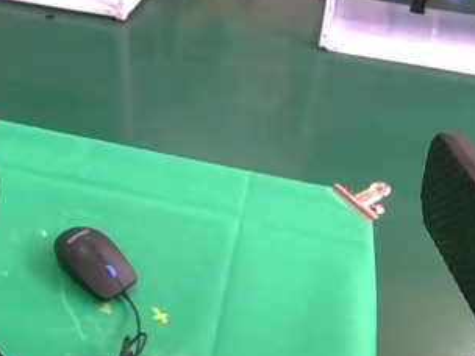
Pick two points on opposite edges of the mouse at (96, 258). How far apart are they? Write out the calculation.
Physical size ≈ 5.5 cm
Opposite edges: (76, 279), (113, 242)
Size in the image = √((113 − 76)² + (279 − 242)²) = 52 px
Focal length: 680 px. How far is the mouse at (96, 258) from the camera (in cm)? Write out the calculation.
Distance = focal length × physical size / size in the image = 680 × 5.5 / 52 = 71.9 cm
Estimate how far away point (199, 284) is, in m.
0.738
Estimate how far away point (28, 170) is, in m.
0.874
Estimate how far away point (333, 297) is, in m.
0.733
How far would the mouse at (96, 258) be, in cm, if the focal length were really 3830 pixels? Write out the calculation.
Distance = focal length × physical size / size in the image = 3830 × 5.5 / 52 = 405.1 cm
